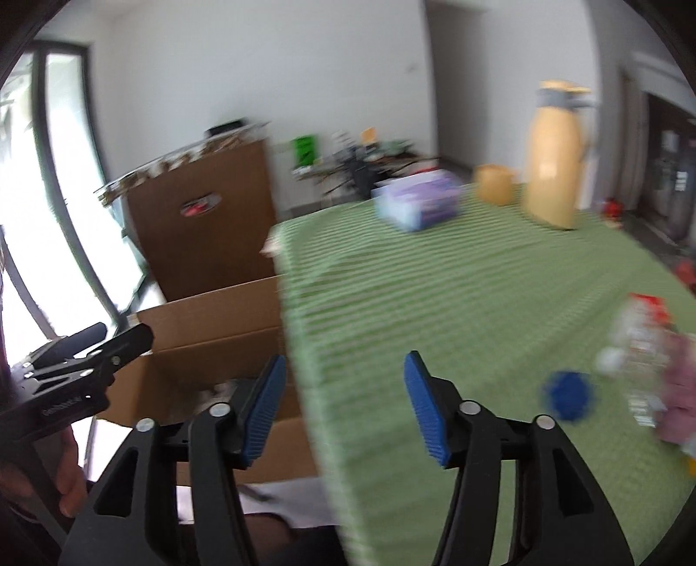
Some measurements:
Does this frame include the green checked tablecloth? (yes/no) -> yes
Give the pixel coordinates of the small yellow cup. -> (494, 185)
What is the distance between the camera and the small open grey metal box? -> not in the image
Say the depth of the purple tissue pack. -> approx. 407 millimeters
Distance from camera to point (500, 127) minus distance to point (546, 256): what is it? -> approx. 2122 millimeters
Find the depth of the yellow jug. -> approx. 349 millimeters
